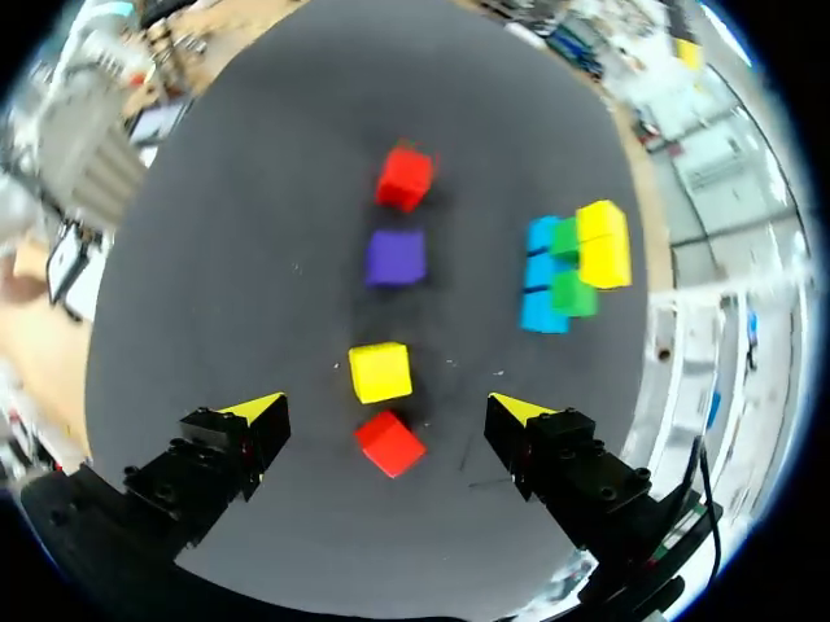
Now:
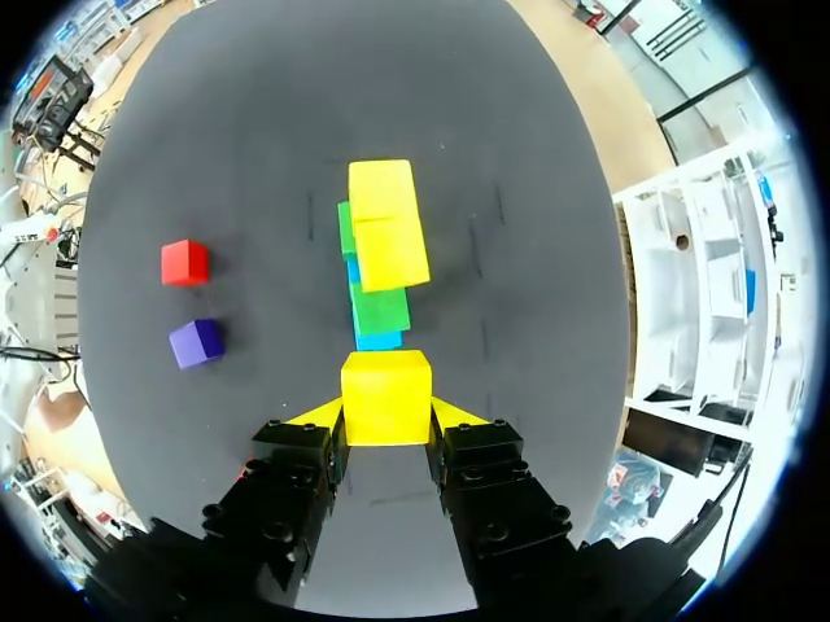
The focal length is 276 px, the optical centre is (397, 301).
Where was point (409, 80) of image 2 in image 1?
[568, 155]
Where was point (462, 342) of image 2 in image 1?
[568, 351]
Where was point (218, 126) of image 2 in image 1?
[438, 90]
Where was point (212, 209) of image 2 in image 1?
[429, 151]
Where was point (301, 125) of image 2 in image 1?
[508, 140]
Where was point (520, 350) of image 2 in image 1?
[590, 371]
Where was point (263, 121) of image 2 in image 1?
[480, 116]
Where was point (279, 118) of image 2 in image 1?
[492, 123]
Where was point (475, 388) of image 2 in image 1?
[565, 389]
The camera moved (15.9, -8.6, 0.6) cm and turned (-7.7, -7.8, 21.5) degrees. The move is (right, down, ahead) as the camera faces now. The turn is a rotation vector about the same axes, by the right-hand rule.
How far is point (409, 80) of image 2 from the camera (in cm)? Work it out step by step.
Same point in image 1: (568, 155)
Lens distortion: too large to triangulate
Depth by eye ≈ 21.3 cm
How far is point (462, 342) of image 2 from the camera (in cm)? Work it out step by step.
Same point in image 1: (568, 351)
Lens distortion: too large to triangulate
Depth by eye ≈ 21.1 cm
